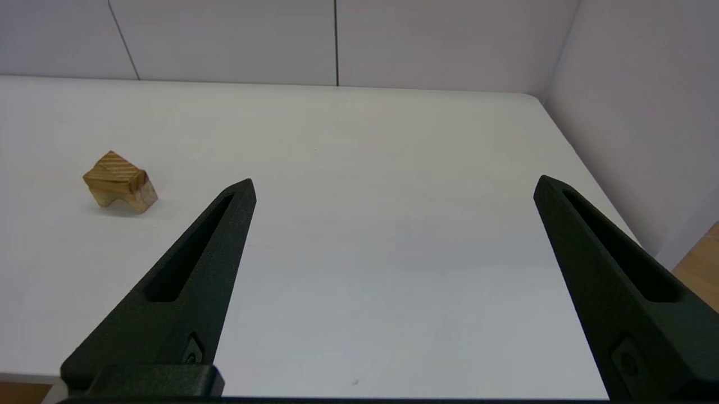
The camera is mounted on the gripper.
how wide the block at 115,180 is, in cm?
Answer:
7.5 cm or so.
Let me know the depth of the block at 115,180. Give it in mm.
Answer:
The block at 115,180 sits about 389 mm away.
